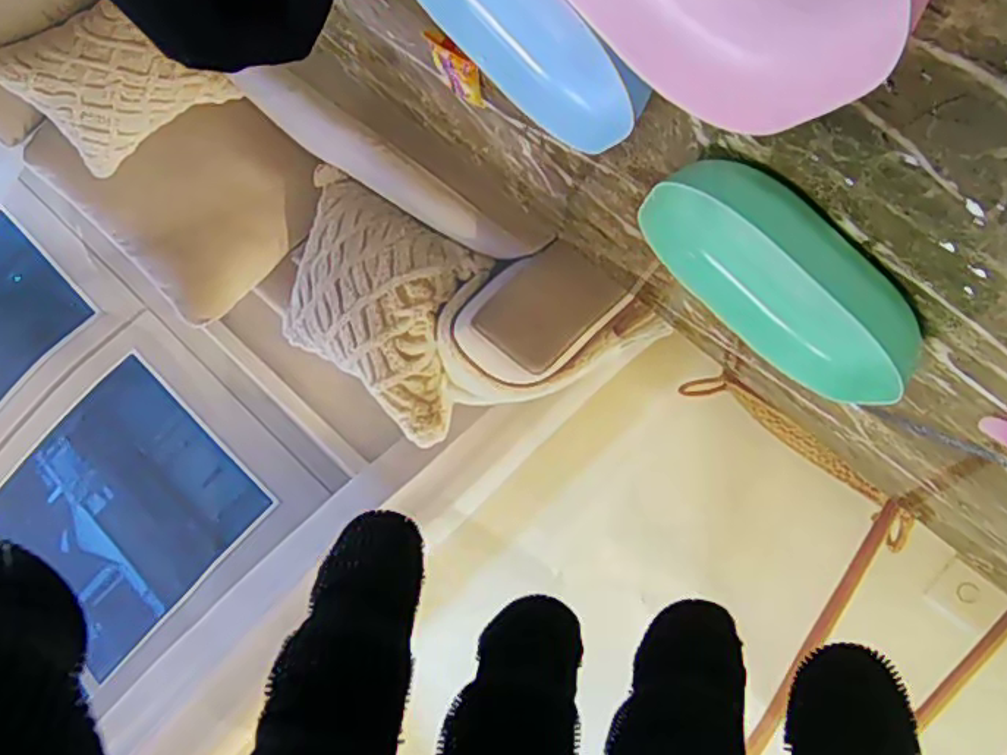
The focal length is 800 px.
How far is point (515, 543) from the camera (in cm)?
58.4
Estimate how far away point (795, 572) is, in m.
0.535
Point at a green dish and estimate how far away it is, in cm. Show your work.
Location: (754, 251)
Opposite edges: (673, 176), (903, 392)
Apparent size = sqrt((903 - 673)^2 + (392 - 176)^2) = 316 px
True size: about 12.3 cm
Depth = focal length * true size / apparent size = 800 * 12.3 / 316 = 31.1 cm
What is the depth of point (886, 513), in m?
0.533
